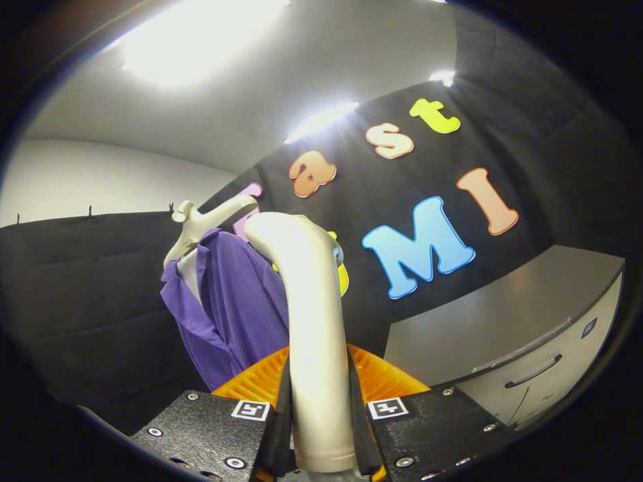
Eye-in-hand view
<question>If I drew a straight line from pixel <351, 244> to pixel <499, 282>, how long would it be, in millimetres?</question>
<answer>Approximately 570 millimetres.</answer>
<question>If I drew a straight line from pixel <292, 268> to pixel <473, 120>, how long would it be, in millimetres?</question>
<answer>Approximately 1122 millimetres.</answer>
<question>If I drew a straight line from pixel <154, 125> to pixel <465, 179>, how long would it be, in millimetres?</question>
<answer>Approximately 2480 millimetres.</answer>
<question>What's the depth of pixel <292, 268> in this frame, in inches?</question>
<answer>Approximately 5.4 inches.</answer>
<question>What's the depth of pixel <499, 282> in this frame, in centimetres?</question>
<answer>Approximately 43.8 centimetres.</answer>
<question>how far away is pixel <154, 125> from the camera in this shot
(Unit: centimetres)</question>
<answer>Approximately 138.8 centimetres.</answer>
